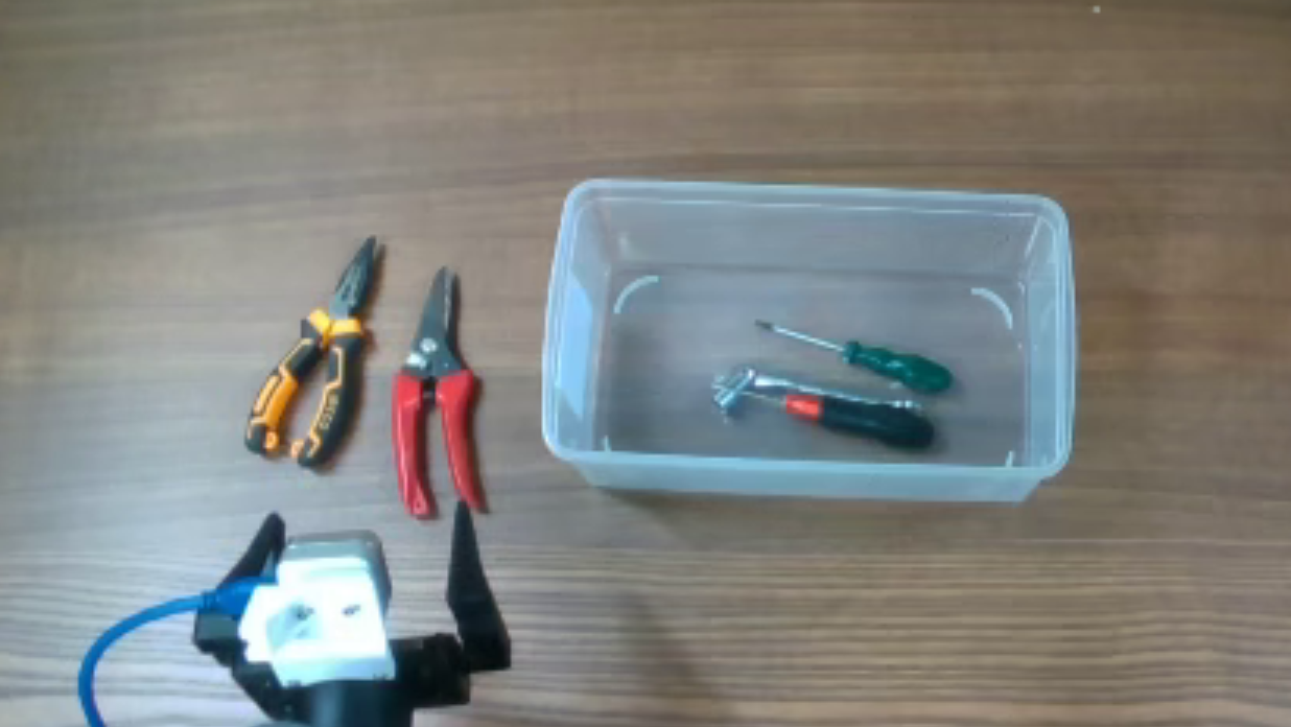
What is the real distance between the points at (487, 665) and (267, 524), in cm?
13.5
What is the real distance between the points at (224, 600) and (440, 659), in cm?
11.2
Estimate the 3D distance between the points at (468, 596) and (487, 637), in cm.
3.0
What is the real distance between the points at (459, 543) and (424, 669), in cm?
6.9
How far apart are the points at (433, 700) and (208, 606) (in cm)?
11.8
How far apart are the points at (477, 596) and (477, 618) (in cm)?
1.9
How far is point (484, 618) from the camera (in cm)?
71.5
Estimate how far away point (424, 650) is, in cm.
68.7
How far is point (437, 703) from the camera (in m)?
0.73
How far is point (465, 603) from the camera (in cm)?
70.0
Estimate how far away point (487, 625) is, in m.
0.72
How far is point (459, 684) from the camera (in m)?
0.72
